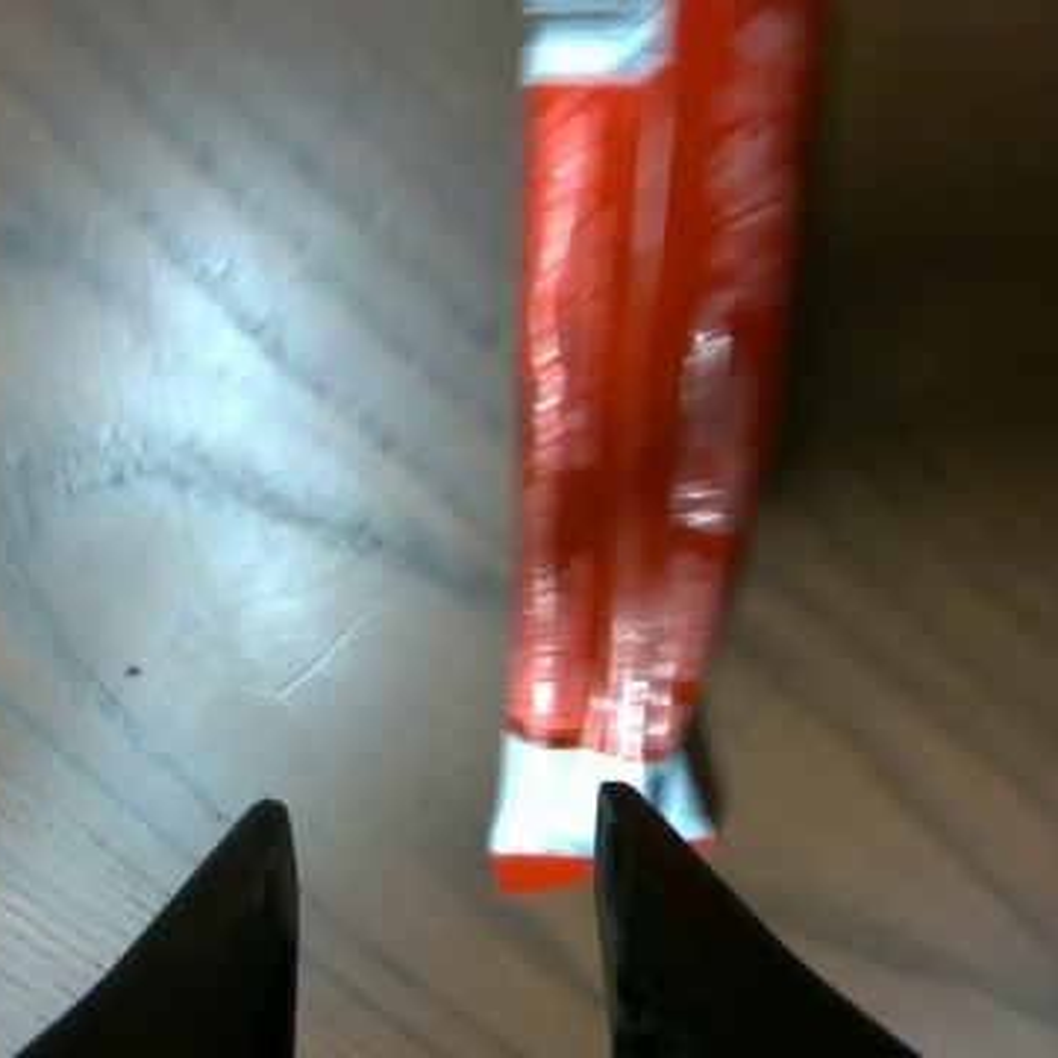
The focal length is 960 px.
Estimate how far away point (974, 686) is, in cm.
12.8
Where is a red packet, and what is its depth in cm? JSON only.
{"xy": [659, 77], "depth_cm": 10.1}
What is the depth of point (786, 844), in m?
0.145
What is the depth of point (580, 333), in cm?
11.3
